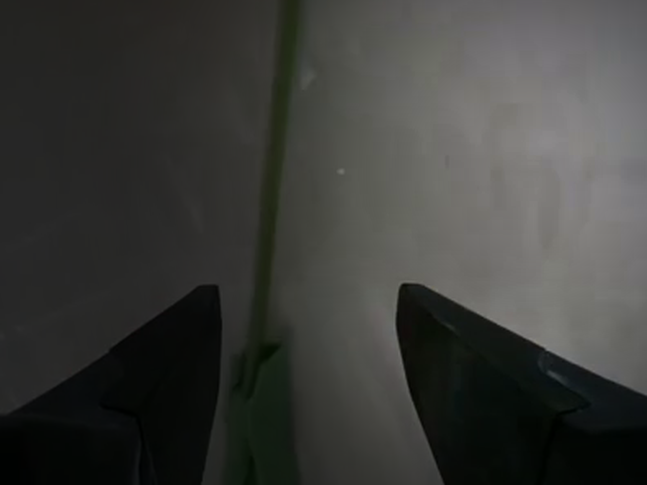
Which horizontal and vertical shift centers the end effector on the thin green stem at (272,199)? 0.3 in to the left / 0.6 in up
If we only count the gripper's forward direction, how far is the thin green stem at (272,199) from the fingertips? around 1.1 in
